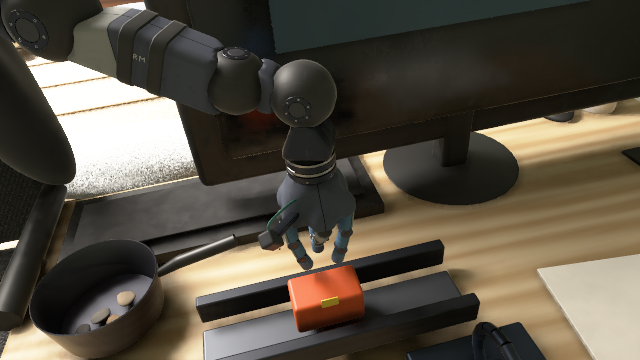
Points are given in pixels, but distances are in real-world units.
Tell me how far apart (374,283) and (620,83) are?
69.1 cm

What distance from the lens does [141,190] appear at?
97.1cm

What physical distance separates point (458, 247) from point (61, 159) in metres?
0.804

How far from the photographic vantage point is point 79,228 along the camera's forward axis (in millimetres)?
865

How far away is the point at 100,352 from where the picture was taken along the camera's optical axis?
0.668 m

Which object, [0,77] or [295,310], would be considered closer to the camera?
[295,310]

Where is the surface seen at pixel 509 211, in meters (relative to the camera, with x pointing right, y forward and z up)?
(0.366, 0.861, -0.061)

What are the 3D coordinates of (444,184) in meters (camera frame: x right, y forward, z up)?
(0.258, 0.924, -0.009)

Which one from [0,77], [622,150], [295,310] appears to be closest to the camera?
[295,310]

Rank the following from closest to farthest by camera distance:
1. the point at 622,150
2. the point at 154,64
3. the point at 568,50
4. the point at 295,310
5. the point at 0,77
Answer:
the point at 154,64 < the point at 295,310 < the point at 0,77 < the point at 568,50 < the point at 622,150

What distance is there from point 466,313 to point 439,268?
134 mm

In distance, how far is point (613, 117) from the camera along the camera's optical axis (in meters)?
1.089

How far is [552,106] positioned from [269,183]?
24.23 inches

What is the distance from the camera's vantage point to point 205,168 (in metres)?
0.829

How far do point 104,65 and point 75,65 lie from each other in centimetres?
207.0

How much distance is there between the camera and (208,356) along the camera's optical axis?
642 millimetres

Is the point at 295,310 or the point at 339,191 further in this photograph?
the point at 295,310

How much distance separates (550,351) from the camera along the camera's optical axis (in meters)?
0.631

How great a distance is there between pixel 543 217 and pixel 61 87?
2.031 meters

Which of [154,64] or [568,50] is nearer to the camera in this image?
[154,64]

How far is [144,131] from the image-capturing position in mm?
1192

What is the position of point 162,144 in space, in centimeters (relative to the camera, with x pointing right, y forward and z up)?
(-39.9, 113.1, 9.0)

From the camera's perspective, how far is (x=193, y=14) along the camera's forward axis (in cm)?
66.1
